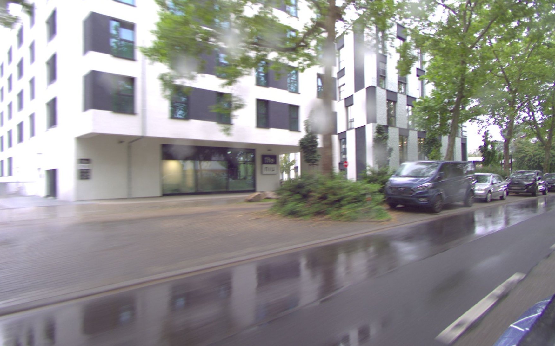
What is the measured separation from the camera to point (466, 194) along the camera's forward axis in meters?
13.8

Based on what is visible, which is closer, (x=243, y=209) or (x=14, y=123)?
(x=243, y=209)

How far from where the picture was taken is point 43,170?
2359 centimetres

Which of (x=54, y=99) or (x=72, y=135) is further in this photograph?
(x=54, y=99)

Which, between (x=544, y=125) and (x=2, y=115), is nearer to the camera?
(x=544, y=125)

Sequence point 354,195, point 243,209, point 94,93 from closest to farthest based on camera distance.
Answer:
point 354,195, point 243,209, point 94,93

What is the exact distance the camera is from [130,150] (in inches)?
802

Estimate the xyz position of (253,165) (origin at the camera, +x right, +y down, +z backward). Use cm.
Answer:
(-202, -65, -2679)

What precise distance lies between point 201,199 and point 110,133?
6343 millimetres

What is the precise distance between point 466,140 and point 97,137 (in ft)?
153

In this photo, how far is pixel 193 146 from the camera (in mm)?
23182

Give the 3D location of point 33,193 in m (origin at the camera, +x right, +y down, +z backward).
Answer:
(-20.96, 1.70, -26.37)

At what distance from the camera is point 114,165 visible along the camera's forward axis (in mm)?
19743

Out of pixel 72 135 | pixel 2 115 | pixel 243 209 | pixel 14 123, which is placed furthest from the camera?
pixel 2 115

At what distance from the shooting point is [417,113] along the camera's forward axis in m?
21.6

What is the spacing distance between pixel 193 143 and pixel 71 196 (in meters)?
8.41

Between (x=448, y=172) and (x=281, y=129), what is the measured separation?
13.7 m

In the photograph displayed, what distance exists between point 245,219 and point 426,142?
1104 inches

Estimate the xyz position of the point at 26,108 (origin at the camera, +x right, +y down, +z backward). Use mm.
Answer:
(-23233, -5764, -28334)

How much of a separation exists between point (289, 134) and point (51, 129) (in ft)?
56.9

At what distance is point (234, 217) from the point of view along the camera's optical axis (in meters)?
10.2

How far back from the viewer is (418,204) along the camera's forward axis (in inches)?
475

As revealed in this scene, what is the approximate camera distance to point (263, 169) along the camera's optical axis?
26806mm
